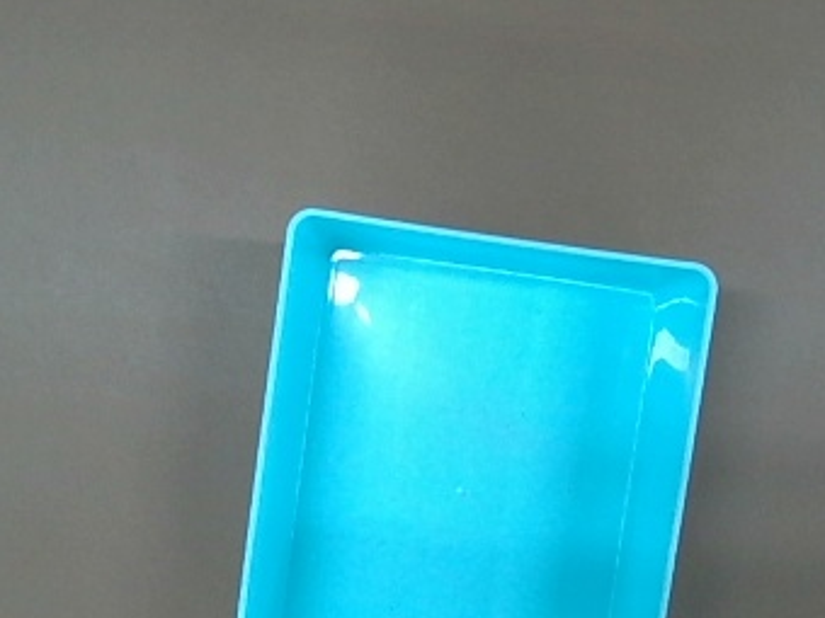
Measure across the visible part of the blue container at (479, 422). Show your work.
Physical size ≈ 24.7 cm
Edge pixels: (256, 485), (674, 544)
Size in pixels = sqrt((674 - 256)^2 + (544 - 485)^2) = 422 px
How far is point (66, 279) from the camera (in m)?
0.615
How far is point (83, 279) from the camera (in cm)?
61.6
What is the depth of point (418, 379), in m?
0.626
